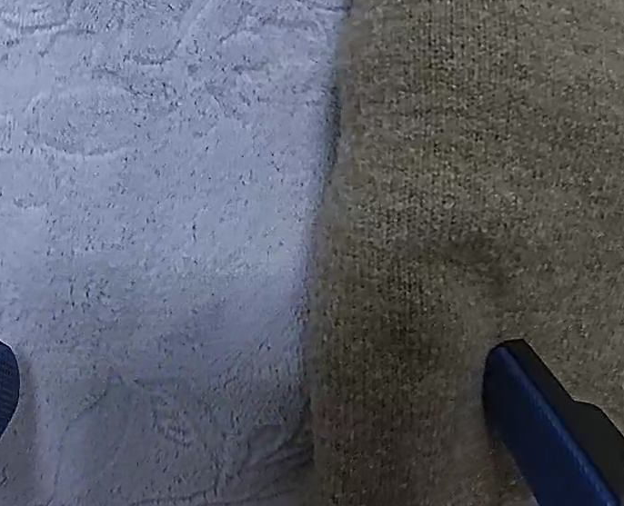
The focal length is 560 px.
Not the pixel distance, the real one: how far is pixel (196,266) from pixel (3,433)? 53 millimetres
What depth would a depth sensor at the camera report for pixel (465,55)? 93 millimetres
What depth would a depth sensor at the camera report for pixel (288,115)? 113 millimetres
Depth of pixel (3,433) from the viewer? 96 millimetres
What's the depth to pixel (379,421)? 99 millimetres
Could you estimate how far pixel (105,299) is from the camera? 109 millimetres
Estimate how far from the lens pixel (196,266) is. 111 millimetres
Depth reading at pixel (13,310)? 106 millimetres
